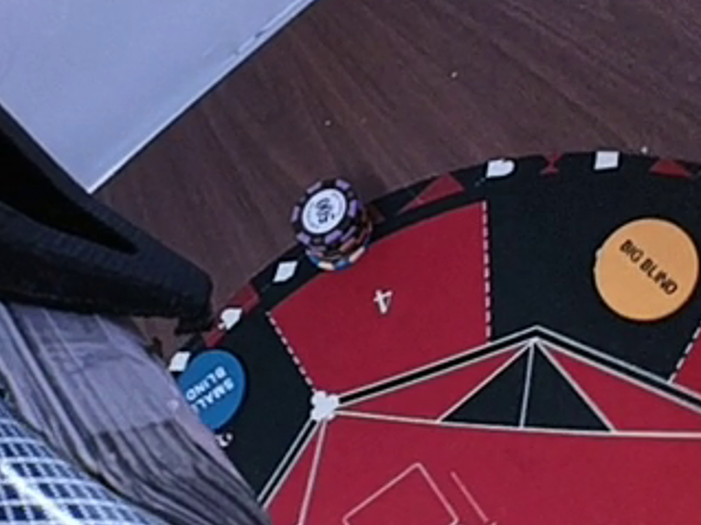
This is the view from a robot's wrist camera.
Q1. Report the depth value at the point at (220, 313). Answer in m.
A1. roughly 0.432m

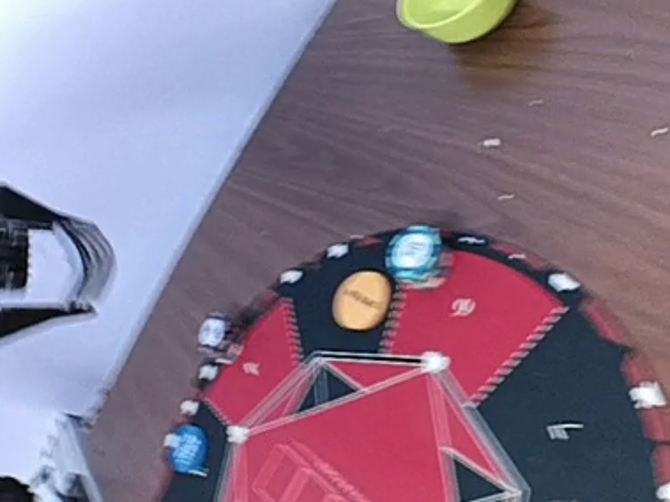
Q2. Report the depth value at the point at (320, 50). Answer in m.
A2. roughly 0.699m

